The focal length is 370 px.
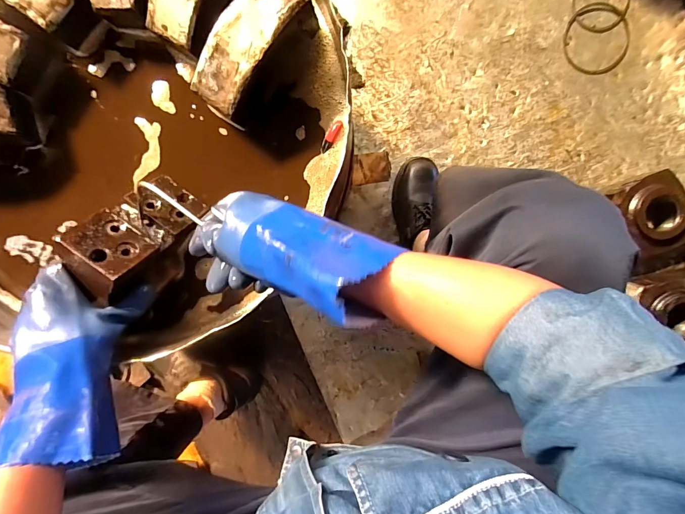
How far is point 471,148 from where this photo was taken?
0.747 meters

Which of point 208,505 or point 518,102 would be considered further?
point 518,102

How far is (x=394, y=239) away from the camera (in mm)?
738

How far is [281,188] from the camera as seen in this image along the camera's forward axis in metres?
0.472

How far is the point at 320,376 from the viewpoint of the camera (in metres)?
0.762

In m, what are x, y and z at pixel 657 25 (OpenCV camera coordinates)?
(0.632, -0.465, 0.724)

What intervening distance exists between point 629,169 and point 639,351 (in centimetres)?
70.1

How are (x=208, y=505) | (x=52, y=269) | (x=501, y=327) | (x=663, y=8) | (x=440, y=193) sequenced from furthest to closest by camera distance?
(x=663, y=8) > (x=440, y=193) > (x=208, y=505) > (x=52, y=269) > (x=501, y=327)

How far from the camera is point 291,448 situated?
1.456 feet

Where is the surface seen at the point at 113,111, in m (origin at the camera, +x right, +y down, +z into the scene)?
(-0.285, -0.181, 0.461)

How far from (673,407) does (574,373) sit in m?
0.049

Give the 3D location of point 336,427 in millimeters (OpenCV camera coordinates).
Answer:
(-12, 357, 765)

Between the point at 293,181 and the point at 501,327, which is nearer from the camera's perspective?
the point at 501,327

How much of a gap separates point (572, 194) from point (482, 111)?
0.538 metres

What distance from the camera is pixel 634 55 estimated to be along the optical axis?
73.7 centimetres

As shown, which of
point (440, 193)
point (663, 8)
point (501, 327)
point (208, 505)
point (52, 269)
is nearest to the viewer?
point (501, 327)

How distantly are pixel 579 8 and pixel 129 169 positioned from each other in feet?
2.935

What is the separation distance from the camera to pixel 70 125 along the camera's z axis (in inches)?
18.13

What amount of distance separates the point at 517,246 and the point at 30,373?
17.28 inches

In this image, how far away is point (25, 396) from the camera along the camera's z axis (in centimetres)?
32.6

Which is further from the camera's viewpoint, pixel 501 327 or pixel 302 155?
pixel 302 155

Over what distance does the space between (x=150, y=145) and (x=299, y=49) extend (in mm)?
222

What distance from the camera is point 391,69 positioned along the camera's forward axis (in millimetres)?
735
